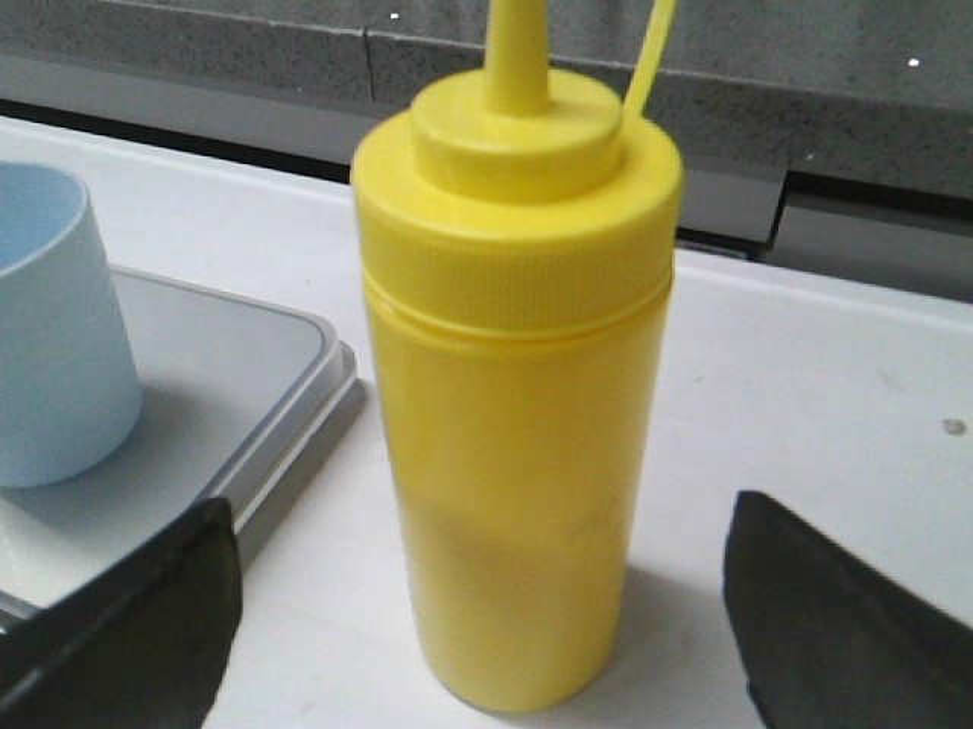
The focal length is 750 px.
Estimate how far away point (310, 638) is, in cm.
23.6
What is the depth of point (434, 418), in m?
0.145
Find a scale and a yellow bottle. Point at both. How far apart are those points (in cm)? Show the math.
Scale: pixel (248, 380), depth ≈ 27.6 cm
Yellow bottle: pixel (519, 196), depth ≈ 12.3 cm
Offset in the image plane ≈ 9.9 cm
Depth offset = 27.6 − 12.3 = 15.3 cm
Distance = √(offset in the image plane² + depth offset²) = √(9.9² + 15.3²) = 18.2 cm
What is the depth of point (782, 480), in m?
0.281
